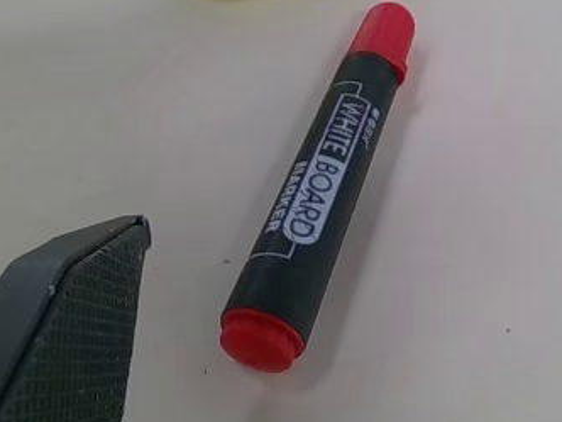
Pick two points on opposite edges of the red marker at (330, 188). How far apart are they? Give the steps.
Actual span ≈ 1.7 cm
Edges: (289, 169), (357, 201)
Span in pixels = sqrt((357 - 289)^2 + (201 - 169)^2) = 75 px
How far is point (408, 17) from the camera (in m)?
0.197
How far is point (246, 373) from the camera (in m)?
0.136
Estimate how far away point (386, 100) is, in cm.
17.5
